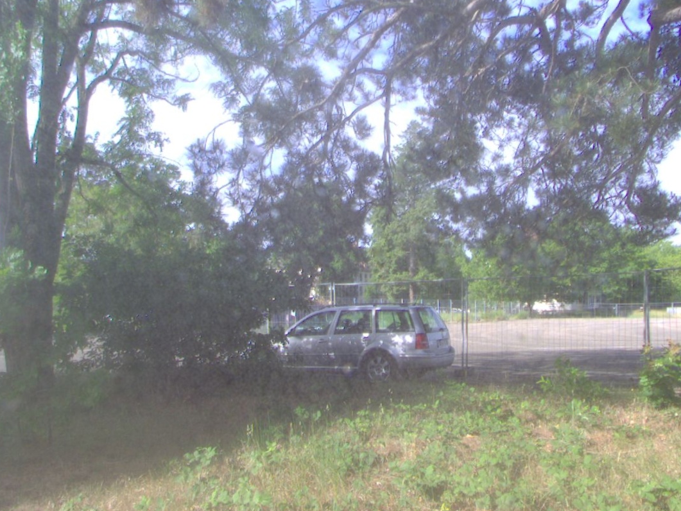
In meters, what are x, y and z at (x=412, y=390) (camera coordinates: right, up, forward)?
(1.10, -1.99, 9.56)

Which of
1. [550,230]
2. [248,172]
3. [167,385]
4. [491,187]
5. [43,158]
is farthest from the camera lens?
[491,187]

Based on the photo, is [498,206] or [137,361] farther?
[498,206]

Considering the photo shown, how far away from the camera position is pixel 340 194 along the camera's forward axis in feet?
30.6

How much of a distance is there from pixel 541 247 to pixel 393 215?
3418 mm

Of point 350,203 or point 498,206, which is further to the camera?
point 498,206

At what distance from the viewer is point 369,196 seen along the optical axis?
10.0 m

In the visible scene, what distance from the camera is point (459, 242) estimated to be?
14.0m

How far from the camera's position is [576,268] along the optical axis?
12.0m

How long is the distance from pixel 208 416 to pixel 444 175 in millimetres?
6471

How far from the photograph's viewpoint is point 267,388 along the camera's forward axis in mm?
9037

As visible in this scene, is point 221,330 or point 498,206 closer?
point 221,330

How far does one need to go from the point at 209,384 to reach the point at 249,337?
95 cm

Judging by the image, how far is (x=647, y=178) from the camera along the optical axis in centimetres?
1167

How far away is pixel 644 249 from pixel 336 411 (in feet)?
25.6

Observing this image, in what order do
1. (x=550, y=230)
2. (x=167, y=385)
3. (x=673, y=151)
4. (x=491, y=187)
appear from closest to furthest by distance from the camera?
(x=167, y=385) < (x=673, y=151) < (x=550, y=230) < (x=491, y=187)

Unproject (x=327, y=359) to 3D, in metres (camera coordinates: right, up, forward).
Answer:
(-0.26, -1.89, 11.71)

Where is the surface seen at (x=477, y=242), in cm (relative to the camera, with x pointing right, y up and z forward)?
(270, 23, 1252)

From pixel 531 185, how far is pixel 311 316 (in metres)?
4.70

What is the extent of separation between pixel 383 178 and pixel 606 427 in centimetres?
469

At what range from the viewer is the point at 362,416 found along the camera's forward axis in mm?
7284

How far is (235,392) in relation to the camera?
9101 mm

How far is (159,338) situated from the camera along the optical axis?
8.83 meters
